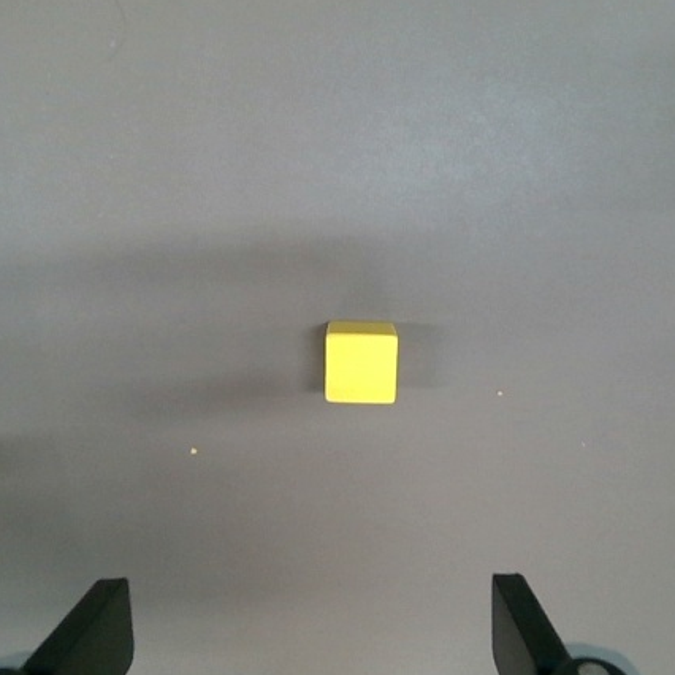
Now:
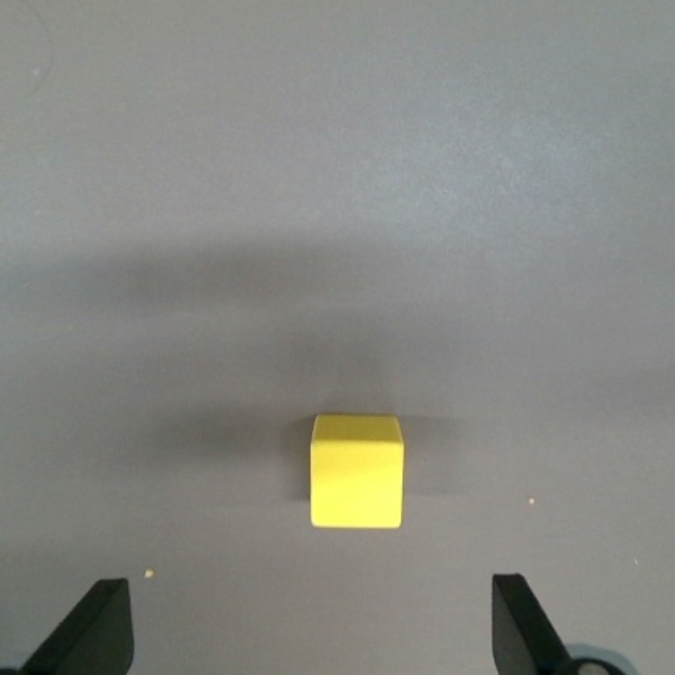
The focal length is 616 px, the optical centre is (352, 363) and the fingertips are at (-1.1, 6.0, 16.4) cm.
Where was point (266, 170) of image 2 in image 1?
[292, 123]
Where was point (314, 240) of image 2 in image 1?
[328, 180]
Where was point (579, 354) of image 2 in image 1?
[539, 274]
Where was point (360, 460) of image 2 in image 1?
[364, 348]
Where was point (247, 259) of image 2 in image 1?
[276, 195]
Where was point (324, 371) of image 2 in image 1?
[335, 285]
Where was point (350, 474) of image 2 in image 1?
[356, 359]
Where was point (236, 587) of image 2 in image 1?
[263, 458]
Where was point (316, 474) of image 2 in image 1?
[329, 359]
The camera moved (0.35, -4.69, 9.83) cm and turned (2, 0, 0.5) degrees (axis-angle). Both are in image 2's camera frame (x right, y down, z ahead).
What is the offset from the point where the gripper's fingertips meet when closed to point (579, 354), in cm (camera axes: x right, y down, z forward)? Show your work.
Same point in image 1: (539, 274)
Lens distortion: small
Without the rotation = (539, 274) rotated by (-2, 0, -0.5) degrees = (537, 294)
Shift in y = 294 - 354 = -60 px
Pixels from centre = 294 - 363 = -69 px
Depth = (focal length * move down - pixels from centre * move ahead) / shift = (616 * (-4.69) - (-69) * 9.83) / (-60) = (-2889.04 - (-678.27)) / (-60) = -2210.77 / (-60) = 36.8 cm
Right of the camera = (x - centre x) * depth / focal length = (579 - 352) * 36.8 / 616 = 13.6 cm
Down from the camera = (y - centre y) * depth / focal length = (354 - 363) * 36.8 / 616 = -0.5 cm
Offset = (right, down, depth) - fingertips = (13.6, -0.5, 36.8) - (-1.1, 6.0, 16.4) = (14.7, -6.5, 20.4) cm
Between the fingers? no
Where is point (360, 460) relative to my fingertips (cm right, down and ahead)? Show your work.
Same point in image 1: (364, 348)
Lens distortion: small
Without the rotation = (364, 348) rotated by (-2, 0, -0.5) degrees = (364, 369)
Shift in y = 369 - 460 = -91 px
Pixels from centre = 369 - 363 = 6 px
Depth = (focal length * move down - pixels from centre * move ahead) / shift = (616 * (-4.69) - 6 * 9.83) / (-91) = (-2889.04 - 58.98) / (-91) = -2948.02 / (-91) = 32.4 cm
Right of the camera = (x - centre x) * depth / focal length = (360 - 352) * 32.4 / 616 = 0.4 cm
Down from the camera = (y - centre y) * depth / focal length = (460 - 363) * 32.4 / 616 = 5.1 cm
Offset = (right, down, depth) - fingertips = (0.4, 5.1, 32.4) - (-1.1, 6.0, 16.4) = (1.5, -0.9, 16.0) cm
Between the fingers? no
